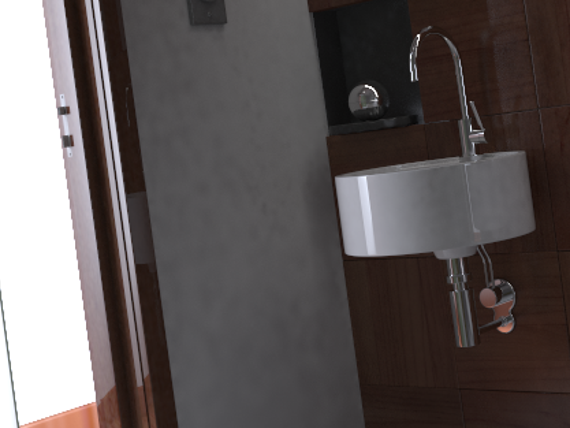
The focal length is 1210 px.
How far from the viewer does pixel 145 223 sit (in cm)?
263

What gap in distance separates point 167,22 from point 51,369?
1.99 meters

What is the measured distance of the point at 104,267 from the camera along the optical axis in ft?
8.68

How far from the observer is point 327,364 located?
119 inches

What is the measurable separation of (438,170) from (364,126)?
1.60ft

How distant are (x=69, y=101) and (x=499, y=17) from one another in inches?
38.1

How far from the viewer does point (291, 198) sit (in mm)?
2971

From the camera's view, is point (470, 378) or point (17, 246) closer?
point (470, 378)

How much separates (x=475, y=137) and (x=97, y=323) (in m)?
0.92

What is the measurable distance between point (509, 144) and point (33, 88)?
2177 mm

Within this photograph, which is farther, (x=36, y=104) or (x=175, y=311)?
(x=36, y=104)

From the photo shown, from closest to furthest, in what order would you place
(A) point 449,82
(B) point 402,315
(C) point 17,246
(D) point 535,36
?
(D) point 535,36, (A) point 449,82, (B) point 402,315, (C) point 17,246

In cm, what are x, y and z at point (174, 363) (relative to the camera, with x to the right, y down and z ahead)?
(-24, 32, 268)

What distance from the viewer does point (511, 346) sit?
9.11ft

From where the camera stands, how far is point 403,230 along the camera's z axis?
2.43 m

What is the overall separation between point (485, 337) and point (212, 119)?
0.81m

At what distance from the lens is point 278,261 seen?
293 centimetres

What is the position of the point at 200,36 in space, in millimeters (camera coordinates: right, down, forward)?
(-194, -408, 2777)

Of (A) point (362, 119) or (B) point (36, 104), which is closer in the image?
(A) point (362, 119)

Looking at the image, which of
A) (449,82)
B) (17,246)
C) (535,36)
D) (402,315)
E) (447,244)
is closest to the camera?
(447,244)

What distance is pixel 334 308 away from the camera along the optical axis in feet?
10.0

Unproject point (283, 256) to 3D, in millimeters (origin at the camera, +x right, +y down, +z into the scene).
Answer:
(-2, 101, 2939)

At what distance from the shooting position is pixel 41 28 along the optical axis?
4387 mm
